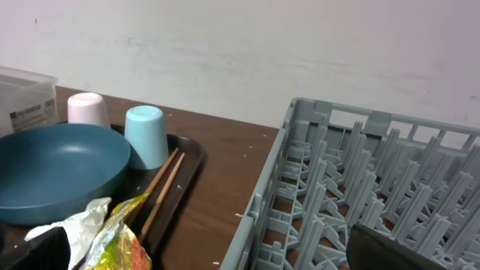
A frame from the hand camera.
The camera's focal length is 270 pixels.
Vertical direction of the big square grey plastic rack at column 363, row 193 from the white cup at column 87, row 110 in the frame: down
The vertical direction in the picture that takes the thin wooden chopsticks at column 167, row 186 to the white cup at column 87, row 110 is up.
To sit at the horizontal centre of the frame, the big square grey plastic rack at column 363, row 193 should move left.
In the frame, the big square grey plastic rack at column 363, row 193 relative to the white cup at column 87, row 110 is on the right.
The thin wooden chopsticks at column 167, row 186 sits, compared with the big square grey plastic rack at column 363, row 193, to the left in the photo.
